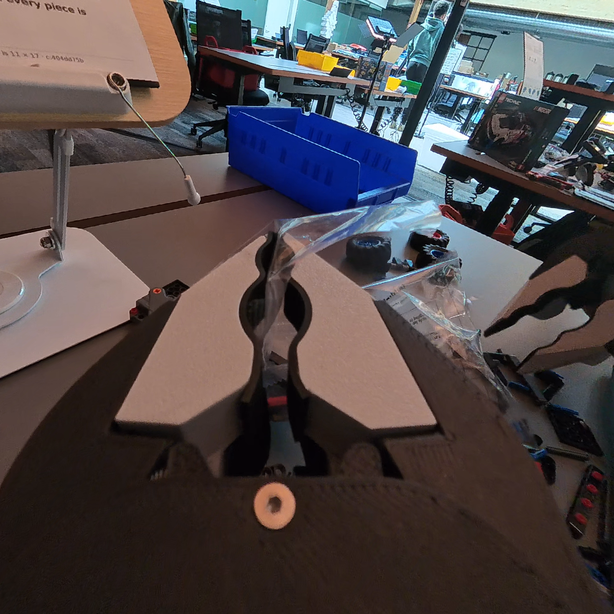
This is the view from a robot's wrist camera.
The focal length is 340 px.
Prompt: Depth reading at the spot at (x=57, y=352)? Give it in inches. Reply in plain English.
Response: The depth of the spot at (x=57, y=352) is 9.3 inches.

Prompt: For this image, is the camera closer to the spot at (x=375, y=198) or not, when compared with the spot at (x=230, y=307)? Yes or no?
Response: no

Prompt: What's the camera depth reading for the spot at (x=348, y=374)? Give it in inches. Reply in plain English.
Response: The distance between the lens and the spot at (x=348, y=374) is 3.0 inches.

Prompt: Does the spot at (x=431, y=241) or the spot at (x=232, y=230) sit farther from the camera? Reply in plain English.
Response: Between the spot at (x=232, y=230) and the spot at (x=431, y=241), the one that lies farther from the camera is the spot at (x=431, y=241).

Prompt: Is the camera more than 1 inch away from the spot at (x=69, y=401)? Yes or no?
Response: yes

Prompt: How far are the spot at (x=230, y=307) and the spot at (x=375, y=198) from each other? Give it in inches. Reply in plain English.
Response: Taking depth into account, the spot at (x=230, y=307) and the spot at (x=375, y=198) are 19.0 inches apart.

